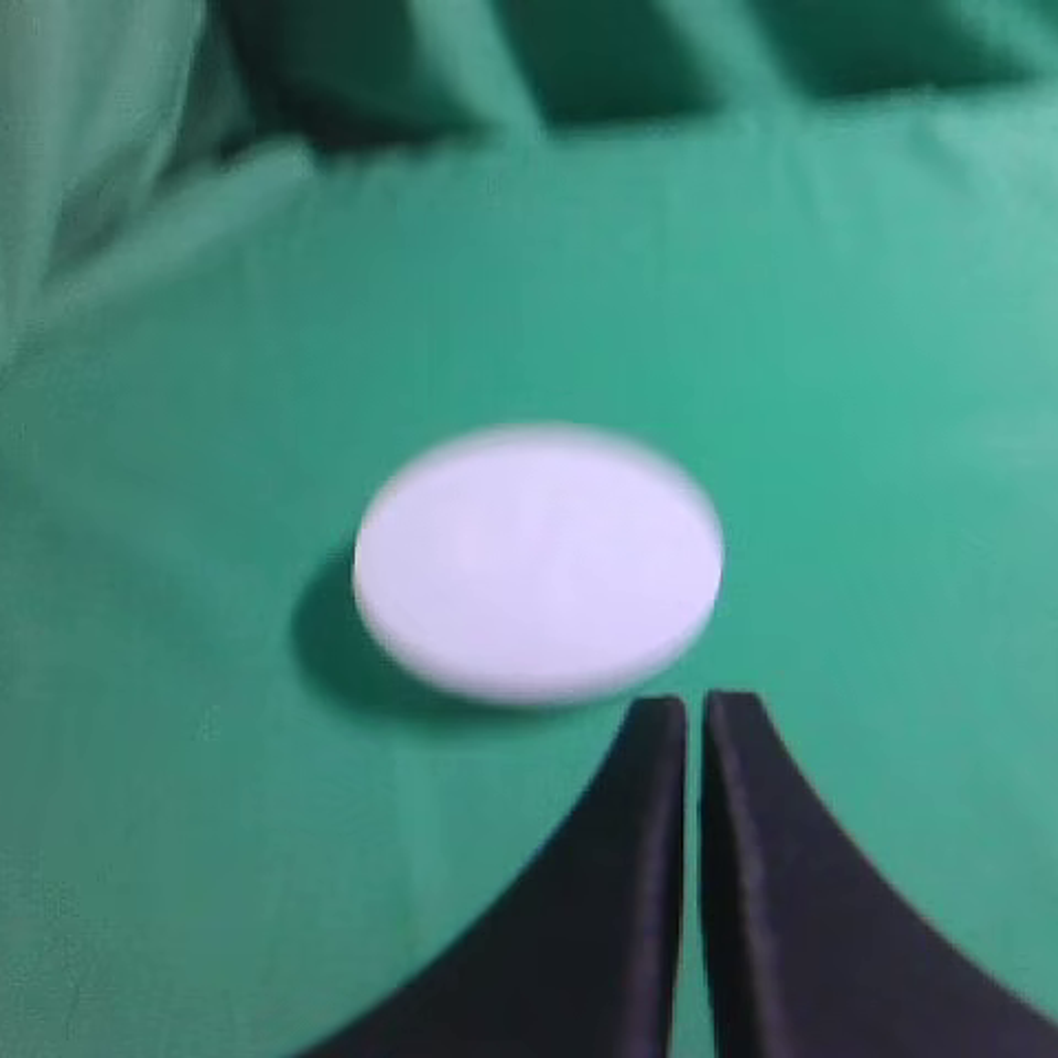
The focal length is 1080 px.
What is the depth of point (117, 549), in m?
0.370
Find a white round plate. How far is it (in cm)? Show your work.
Location: (538, 563)
Endpoints: (355, 565), (721, 565)
Span in the image = 721 - 355 = 366 px
Actual span ~ 11.7 cm
Distance = focal length * actual span / span in the image = 1080 * 11.7 / 366 = 34.5 cm
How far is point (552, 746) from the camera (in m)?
0.299
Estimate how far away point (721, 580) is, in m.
0.350
